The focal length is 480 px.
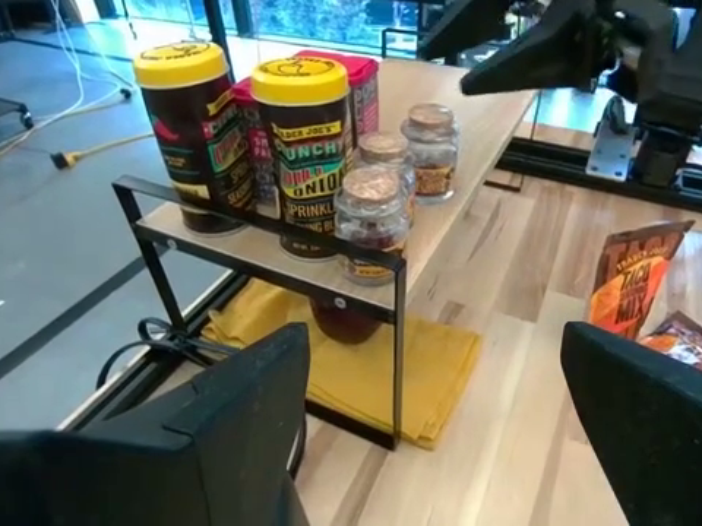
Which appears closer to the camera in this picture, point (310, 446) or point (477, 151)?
point (310, 446)

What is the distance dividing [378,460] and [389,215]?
198 mm

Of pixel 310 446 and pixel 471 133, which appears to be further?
pixel 471 133

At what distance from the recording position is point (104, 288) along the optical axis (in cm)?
169.1

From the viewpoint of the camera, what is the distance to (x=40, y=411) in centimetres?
132.2

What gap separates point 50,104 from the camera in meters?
2.94

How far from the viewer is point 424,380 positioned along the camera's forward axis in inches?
15.27

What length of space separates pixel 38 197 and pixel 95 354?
42.57 inches

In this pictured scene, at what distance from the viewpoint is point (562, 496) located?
12.46 inches

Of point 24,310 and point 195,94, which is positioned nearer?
point 195,94

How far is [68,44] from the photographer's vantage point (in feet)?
12.23

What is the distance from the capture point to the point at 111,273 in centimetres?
175.6

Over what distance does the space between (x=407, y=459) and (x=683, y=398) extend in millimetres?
307

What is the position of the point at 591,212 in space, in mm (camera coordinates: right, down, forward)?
(301, -63, 571)

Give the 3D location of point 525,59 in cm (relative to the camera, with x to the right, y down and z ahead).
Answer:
(10.4, -12.2, 27.5)

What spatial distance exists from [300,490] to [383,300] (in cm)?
16.5

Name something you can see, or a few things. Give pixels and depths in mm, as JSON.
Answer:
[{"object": "shelf", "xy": [483, 139], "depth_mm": 413}]

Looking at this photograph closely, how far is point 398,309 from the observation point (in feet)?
0.84
